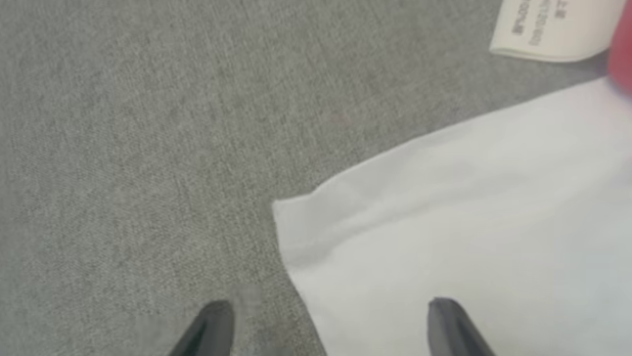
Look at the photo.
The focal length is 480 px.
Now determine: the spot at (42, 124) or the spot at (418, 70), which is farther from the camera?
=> The spot at (42, 124).
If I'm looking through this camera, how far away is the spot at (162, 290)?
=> 14.0 cm.
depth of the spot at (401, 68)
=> 13.5 cm.
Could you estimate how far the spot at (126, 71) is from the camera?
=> 17.4 cm.
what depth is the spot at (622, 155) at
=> 10.6 cm.
